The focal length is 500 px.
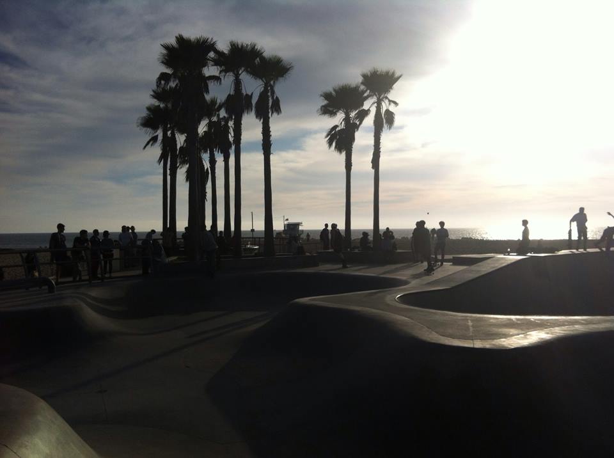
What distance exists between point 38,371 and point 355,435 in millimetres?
5422

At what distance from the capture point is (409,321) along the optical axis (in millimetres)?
6906

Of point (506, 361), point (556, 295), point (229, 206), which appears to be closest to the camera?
point (506, 361)

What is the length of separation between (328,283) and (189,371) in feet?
28.7

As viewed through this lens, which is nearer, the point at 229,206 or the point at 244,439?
the point at 244,439

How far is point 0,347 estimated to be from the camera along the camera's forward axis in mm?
8453

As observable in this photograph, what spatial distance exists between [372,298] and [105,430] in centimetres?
553

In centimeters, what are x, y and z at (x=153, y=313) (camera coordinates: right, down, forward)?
(-418, 228, 1353)

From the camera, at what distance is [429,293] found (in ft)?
32.5

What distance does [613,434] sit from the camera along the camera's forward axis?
4277 mm

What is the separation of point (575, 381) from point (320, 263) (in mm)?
19065

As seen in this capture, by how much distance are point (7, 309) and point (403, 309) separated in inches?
276

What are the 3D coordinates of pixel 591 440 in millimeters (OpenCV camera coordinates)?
(2454, 1820, 4293)

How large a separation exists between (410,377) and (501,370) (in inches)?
36.8

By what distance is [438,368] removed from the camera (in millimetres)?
5145

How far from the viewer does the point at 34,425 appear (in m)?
3.52

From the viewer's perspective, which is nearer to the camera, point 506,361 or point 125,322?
point 506,361

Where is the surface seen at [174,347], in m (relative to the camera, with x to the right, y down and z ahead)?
(-2.49, 2.24, 9.41)

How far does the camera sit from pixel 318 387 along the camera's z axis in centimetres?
633

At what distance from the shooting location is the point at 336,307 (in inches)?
325

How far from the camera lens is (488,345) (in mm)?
5195

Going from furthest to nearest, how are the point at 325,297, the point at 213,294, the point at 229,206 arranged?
the point at 229,206 → the point at 213,294 → the point at 325,297

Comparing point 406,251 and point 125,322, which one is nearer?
point 125,322
